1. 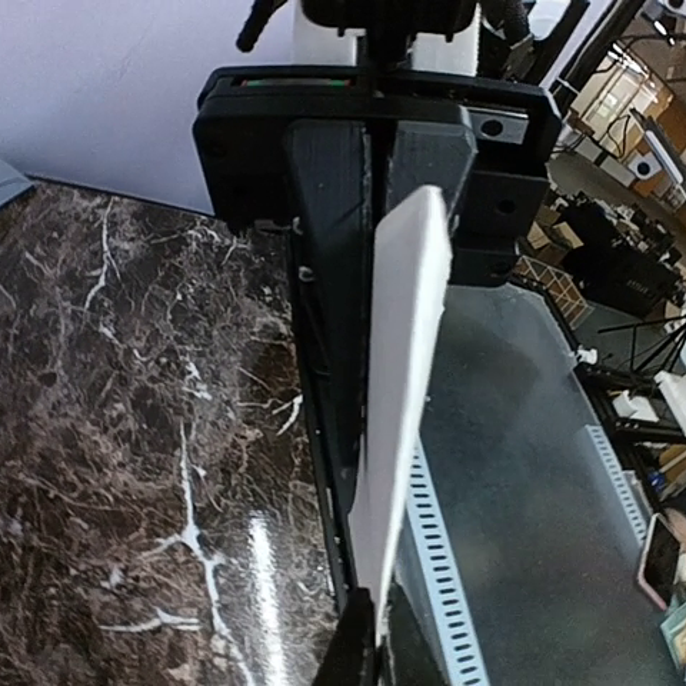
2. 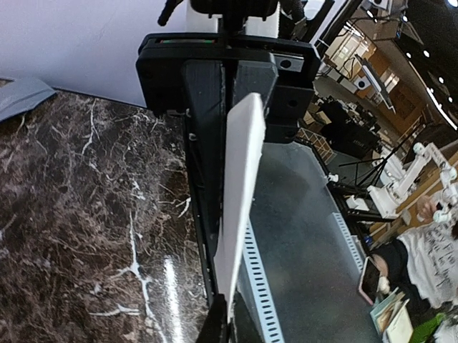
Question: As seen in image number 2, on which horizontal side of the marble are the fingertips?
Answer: right

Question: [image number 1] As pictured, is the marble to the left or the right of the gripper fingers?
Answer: left

